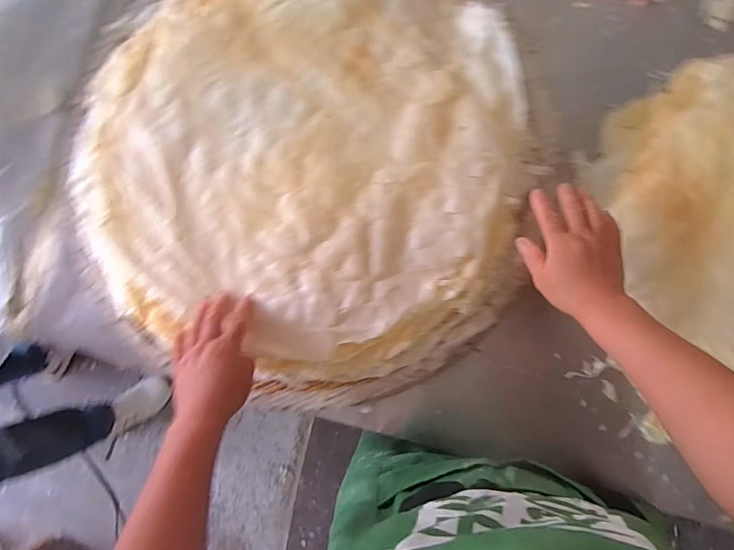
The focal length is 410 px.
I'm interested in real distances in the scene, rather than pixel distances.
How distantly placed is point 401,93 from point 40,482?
177.2cm

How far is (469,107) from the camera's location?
51.9 cm

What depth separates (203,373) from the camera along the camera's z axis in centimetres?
49.0

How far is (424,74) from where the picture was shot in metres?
0.540

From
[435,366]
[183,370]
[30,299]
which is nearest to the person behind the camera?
[183,370]

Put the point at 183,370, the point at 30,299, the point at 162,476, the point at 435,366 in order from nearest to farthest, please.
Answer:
the point at 162,476, the point at 183,370, the point at 435,366, the point at 30,299

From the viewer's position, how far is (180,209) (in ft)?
1.876

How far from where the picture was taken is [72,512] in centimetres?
160.6

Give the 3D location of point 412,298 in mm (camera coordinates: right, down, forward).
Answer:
(61, 29, 531)

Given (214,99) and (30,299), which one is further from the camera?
(30,299)

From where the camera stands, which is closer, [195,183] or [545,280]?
[545,280]

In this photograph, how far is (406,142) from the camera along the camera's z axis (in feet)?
1.762

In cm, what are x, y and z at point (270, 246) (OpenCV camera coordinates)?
(-12.3, -3.9, 55.5)

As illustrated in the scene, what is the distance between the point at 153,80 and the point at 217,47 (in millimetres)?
103

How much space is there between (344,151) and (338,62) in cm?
12.7

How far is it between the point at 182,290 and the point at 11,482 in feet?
4.930

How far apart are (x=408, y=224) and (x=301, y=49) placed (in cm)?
28.5

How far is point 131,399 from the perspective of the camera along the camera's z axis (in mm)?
1485

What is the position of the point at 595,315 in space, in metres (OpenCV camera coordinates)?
(0.239, 0.041, 0.410)

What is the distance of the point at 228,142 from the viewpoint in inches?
22.14

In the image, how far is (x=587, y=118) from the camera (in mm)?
573

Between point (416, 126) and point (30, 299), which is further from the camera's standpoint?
point (30, 299)

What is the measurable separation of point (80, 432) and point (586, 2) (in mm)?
1750
